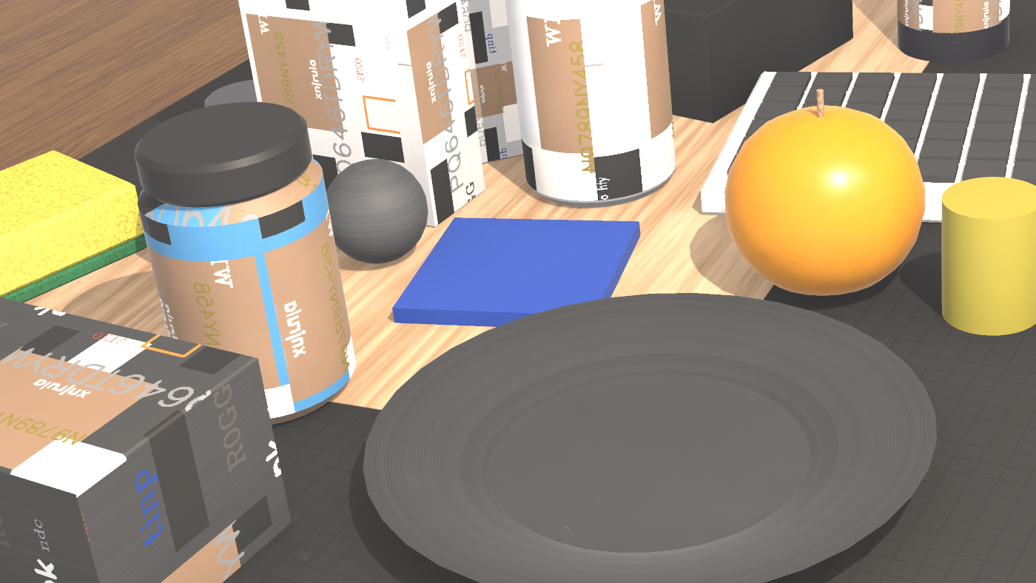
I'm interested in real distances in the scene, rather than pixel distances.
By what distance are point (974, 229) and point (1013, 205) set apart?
0.056 feet

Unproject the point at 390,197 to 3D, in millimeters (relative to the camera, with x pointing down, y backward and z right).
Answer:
(-37, -721, -51)

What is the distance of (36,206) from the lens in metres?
0.761

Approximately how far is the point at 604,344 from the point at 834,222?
0.092m

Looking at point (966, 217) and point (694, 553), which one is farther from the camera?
point (966, 217)

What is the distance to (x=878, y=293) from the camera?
67.8 cm

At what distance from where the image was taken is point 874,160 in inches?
25.31

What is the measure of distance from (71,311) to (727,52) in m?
0.317

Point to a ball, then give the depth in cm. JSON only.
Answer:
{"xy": [377, 211], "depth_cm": 72.0}

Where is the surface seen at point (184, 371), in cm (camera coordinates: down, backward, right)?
(2.4, -55.2, -10.2)

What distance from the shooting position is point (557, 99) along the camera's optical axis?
0.749m

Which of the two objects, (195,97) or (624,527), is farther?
(195,97)

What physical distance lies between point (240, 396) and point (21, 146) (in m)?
2.437

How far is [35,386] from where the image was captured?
21.80 inches

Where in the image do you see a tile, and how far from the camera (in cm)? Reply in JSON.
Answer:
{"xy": [515, 269], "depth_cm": 71.3}

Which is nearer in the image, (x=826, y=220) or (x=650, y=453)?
(x=650, y=453)

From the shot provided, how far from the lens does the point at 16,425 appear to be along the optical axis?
534 mm

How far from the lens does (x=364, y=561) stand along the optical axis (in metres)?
0.561

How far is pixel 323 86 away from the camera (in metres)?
0.769
